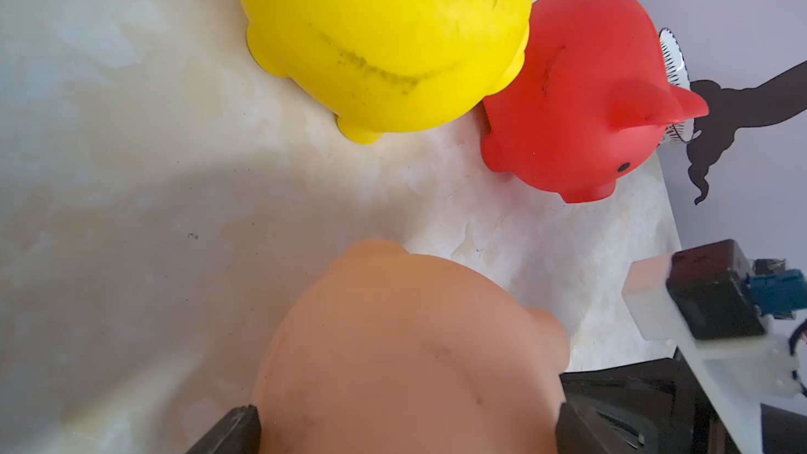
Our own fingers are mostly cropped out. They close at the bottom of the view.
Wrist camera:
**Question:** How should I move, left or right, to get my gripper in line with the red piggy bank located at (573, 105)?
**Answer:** Right

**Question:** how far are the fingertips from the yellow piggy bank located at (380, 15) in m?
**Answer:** 0.109m

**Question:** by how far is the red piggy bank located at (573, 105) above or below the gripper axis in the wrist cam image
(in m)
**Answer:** 0.051m up

